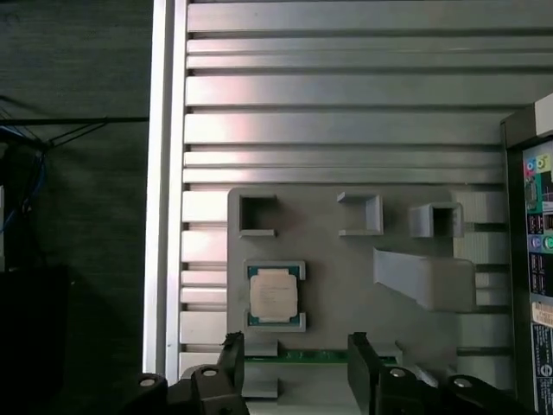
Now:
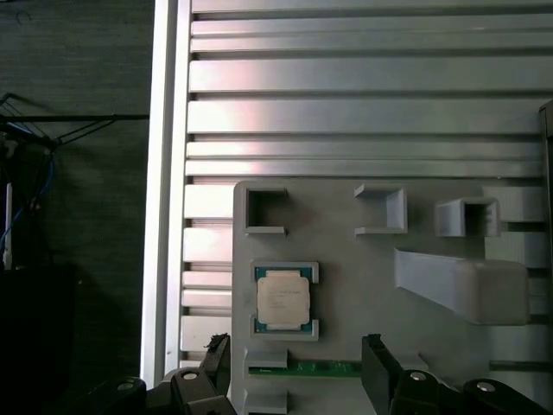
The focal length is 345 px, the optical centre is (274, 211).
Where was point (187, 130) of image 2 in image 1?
[184, 141]
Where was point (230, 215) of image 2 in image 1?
[224, 219]
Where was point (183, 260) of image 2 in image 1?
[181, 261]
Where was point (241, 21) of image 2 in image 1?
[233, 40]
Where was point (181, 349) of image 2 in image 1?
[180, 342]
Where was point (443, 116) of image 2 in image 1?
[417, 128]
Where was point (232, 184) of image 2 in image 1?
[226, 190]
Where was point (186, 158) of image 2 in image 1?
[183, 167]
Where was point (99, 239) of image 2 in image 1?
[92, 240]
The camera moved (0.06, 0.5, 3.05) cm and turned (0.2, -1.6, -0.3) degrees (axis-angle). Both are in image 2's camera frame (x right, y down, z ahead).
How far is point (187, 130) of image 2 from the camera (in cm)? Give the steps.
Match in image 1: (184, 141)
Lens distortion: small
Corrected for the turn = (184, 141) rotated by (-0.2, 1.6, 0.3) degrees = (195, 142)
Parallax in y = 142 - 130 = 12 px
Pixels from centre = 142 - 211 = -69 px
Depth = (focal length × move down - pixels from centre × move ahead) / parallax = (345 × 0.5 - (-69) × 3.05) / 12 = (172.5 - (-210.45)) / 12 = 382.95 / 12 = 31.9 cm
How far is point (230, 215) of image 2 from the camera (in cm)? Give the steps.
Match in image 1: (224, 219)
Lens distortion: small
Corrected for the turn = (224, 219) rotated by (-0.2, 1.6, 0.3) degrees = (234, 220)
Parallax in y = 220 - 215 = 5 px, too small to triangulate
Estimated depth ≈ 31.4 cm
